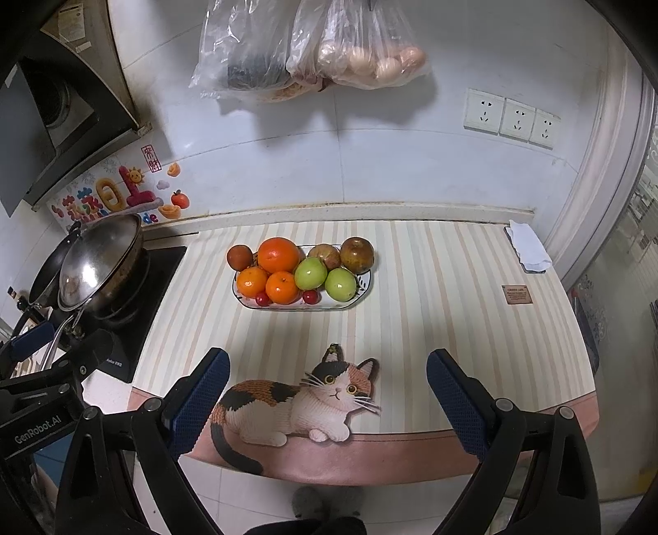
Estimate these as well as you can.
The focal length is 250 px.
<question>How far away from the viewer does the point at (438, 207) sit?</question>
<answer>567 millimetres</answer>
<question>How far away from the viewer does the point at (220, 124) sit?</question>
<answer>433 millimetres</answer>
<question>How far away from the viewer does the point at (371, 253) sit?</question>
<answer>453 millimetres</answer>
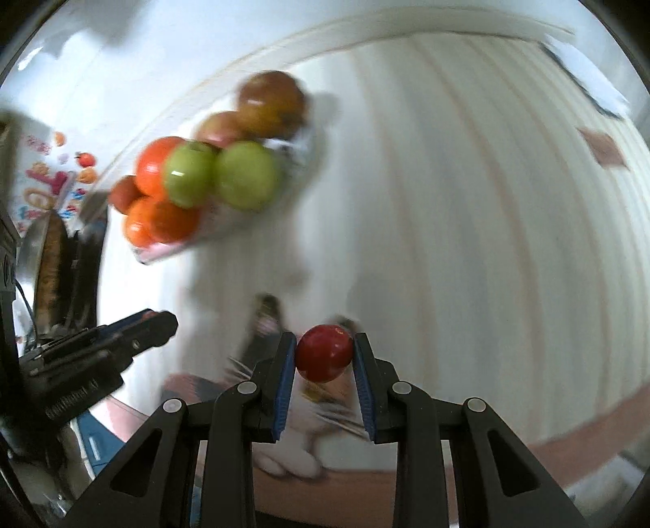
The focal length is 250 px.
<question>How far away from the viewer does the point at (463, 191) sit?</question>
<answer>165 millimetres</answer>
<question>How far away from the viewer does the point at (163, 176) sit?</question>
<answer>177 millimetres</answer>
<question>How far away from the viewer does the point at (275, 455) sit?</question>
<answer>176 millimetres</answer>
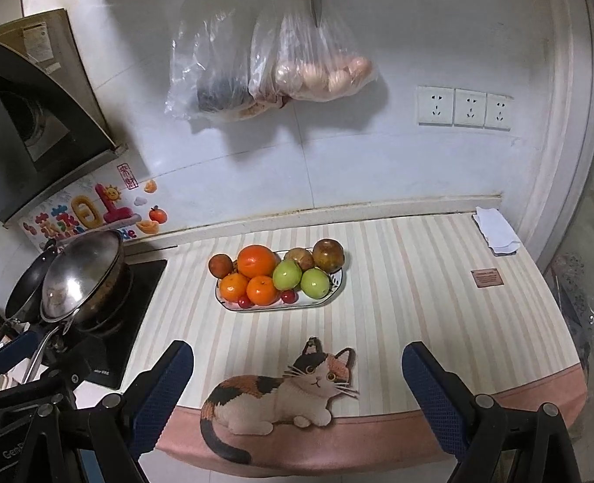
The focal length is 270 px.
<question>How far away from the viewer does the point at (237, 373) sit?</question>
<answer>444 millimetres</answer>
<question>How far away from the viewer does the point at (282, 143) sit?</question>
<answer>577 millimetres</answer>
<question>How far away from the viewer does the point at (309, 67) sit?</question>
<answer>386 millimetres</answer>
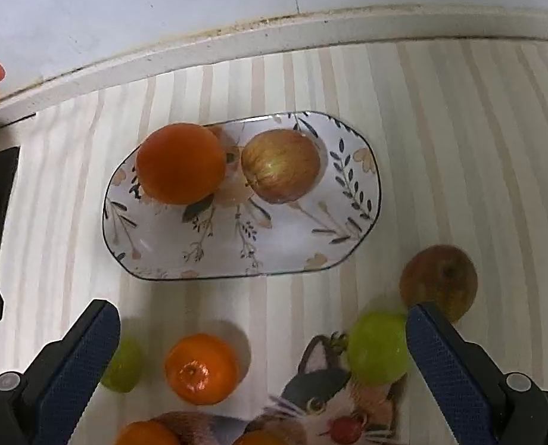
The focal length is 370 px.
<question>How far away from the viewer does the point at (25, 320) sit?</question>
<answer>369 millimetres</answer>
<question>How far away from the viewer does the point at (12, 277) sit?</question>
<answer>392 millimetres</answer>
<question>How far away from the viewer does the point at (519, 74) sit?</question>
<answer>349 millimetres</answer>
